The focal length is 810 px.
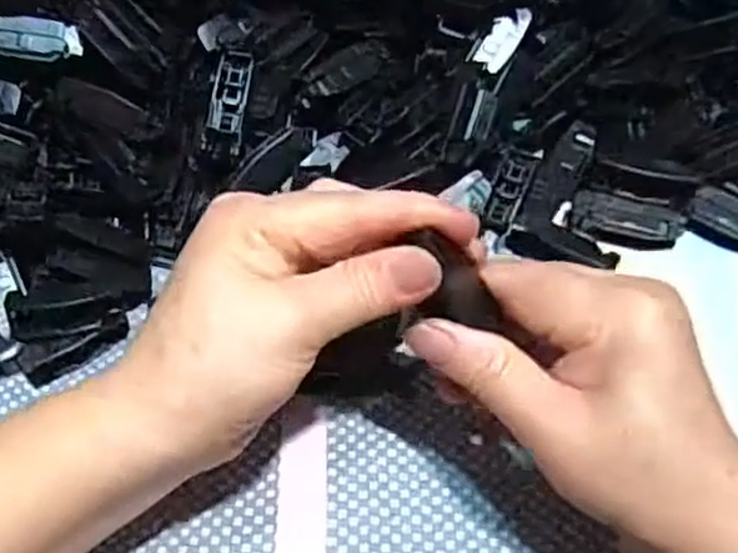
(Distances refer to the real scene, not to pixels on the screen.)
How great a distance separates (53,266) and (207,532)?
133 mm

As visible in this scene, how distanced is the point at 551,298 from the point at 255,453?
0.452ft

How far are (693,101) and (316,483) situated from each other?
9.86 inches

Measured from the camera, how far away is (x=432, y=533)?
31.2 cm

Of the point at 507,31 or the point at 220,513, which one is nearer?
the point at 220,513

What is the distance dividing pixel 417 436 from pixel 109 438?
0.476 ft

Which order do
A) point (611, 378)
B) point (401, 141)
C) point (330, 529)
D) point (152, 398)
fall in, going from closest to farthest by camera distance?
point (152, 398), point (611, 378), point (330, 529), point (401, 141)

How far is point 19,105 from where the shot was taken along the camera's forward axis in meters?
0.33

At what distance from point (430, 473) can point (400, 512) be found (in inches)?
0.79

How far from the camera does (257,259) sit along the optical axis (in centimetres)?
24.0

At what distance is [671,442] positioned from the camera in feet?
0.79

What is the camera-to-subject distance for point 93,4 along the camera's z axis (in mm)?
323

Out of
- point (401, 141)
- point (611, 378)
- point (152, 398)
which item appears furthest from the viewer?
point (401, 141)

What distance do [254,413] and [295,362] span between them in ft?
0.06

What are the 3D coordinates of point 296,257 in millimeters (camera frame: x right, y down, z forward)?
(-22, -6, 246)

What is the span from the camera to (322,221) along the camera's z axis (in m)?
0.24

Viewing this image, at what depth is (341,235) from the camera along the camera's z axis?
0.25 metres

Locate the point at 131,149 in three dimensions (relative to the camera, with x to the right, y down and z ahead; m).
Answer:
(-0.105, -0.056, 0.346)

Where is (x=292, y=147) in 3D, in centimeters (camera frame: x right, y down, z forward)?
(-3.5, -5.9, 37.0)

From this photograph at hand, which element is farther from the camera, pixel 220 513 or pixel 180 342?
pixel 220 513

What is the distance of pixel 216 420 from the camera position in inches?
9.07

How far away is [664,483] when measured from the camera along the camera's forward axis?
242 mm

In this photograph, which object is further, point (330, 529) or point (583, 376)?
point (330, 529)
